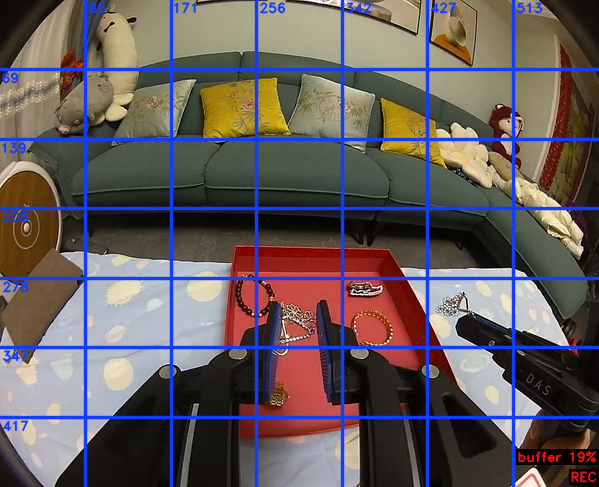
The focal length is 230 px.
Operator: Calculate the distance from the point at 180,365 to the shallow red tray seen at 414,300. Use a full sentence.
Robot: A string stretched from the point at 180,365 to the shallow red tray seen at 414,300 would measure 0.303 m.
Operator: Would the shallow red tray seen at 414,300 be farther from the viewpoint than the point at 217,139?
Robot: no
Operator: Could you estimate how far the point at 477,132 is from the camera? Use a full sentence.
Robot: The point at 477,132 appears at a camera distance of 1.300 m.
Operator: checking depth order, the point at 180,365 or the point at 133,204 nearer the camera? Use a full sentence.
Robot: Depth-wise, of the point at 180,365 and the point at 133,204, the nearer is the point at 180,365.
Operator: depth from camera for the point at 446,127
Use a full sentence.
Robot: The range from the camera to the point at 446,127 is 1.260 m.
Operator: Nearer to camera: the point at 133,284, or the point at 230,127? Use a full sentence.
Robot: The nearer to the camera, of the point at 133,284 and the point at 230,127, is the point at 133,284.
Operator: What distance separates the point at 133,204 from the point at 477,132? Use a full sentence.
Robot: The 3D distance between the point at 133,204 and the point at 477,132 comes to 2.328 m.
